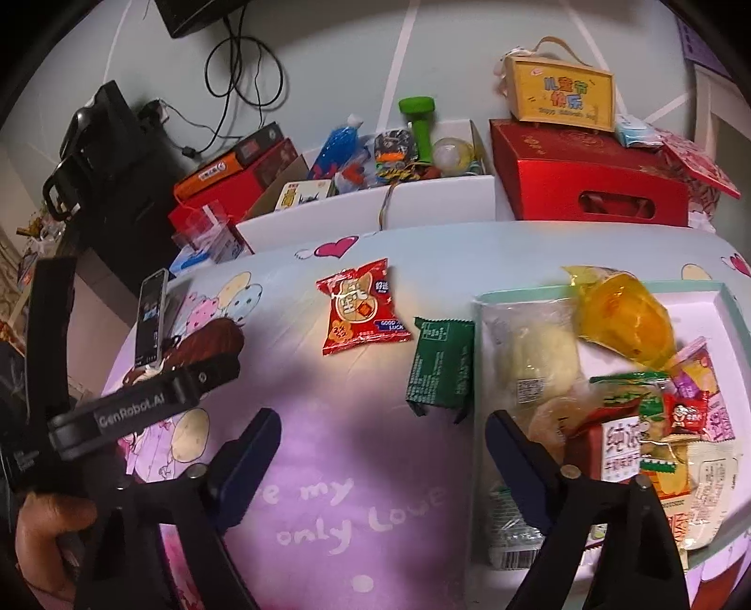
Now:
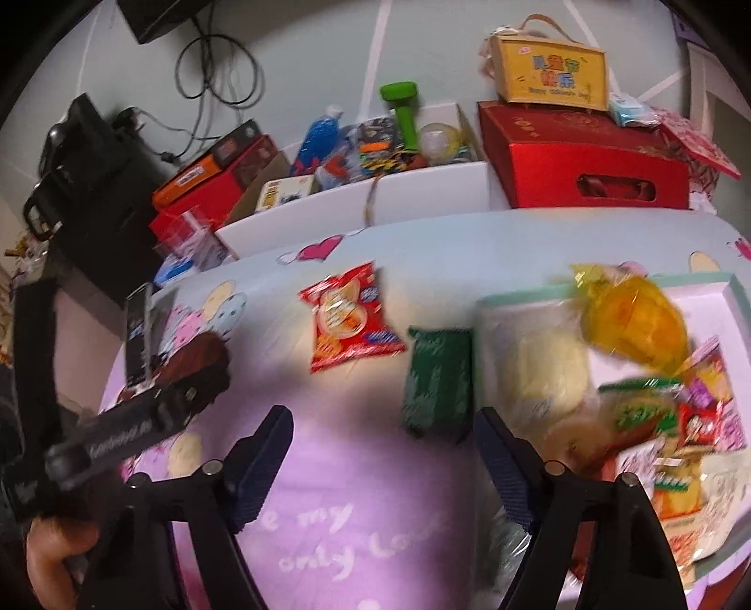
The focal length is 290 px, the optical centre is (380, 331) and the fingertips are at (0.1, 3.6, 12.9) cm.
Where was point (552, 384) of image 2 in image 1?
[544, 368]
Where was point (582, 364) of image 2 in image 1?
[572, 353]
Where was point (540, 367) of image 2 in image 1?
[533, 355]
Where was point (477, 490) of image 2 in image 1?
[473, 465]
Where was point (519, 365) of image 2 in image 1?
[515, 352]
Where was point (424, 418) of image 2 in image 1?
[426, 397]
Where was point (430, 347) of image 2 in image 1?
[435, 335]
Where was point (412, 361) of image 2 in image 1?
[417, 347]
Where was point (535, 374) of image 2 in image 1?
[529, 361]
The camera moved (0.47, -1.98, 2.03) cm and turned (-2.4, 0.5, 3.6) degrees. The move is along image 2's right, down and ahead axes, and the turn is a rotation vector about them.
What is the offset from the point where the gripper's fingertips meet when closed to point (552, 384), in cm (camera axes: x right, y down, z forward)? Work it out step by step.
In image 1: (544, 368)
Lens distortion: too large to triangulate
Depth ≈ 13.9 cm
Right of the camera ≈ 9.6 cm
Down from the camera ≈ 3.0 cm
From the fingertips = (right, down, depth) - fingertips = (9.6, 3.0, 13.9) - (0.1, 3.6, 12.9) = (9.5, -0.6, 1.0) cm
Is that point where the fingertips would close? no
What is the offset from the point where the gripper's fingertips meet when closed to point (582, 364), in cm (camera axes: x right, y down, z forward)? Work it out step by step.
In image 1: (572, 353)
Lens distortion: too large to triangulate
Depth ≈ 13.7 cm
Right of the camera ≈ 11.7 cm
Down from the camera ≈ 2.0 cm
From the fingertips = (right, down, depth) - fingertips = (11.7, 2.0, 13.7) - (0.1, 3.6, 12.9) = (11.6, -1.6, 0.8) cm
Is that point where the fingertips would close? no
